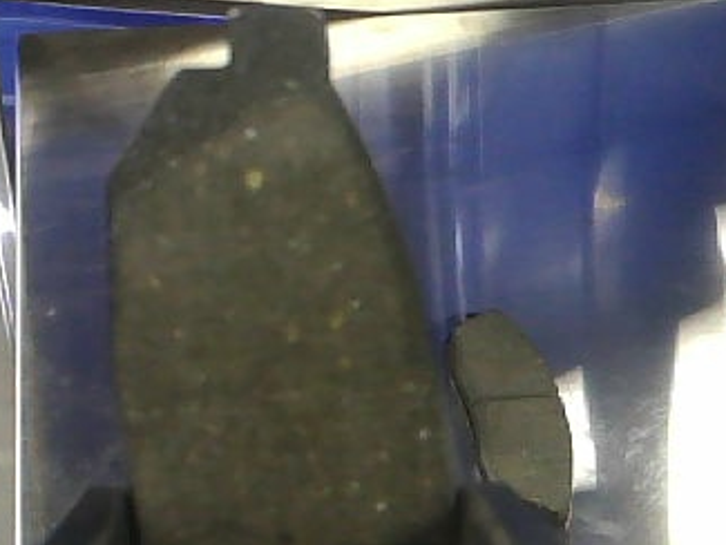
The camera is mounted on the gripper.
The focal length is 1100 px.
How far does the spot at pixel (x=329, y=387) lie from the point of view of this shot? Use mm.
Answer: 109mm
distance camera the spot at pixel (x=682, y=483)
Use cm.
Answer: 40.5cm
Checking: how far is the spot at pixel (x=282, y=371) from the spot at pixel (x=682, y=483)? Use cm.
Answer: 32.8cm
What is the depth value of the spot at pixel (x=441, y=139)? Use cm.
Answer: 55.9cm
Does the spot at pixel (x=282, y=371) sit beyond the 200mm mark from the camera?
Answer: No
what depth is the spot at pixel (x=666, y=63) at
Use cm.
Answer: 63.8cm
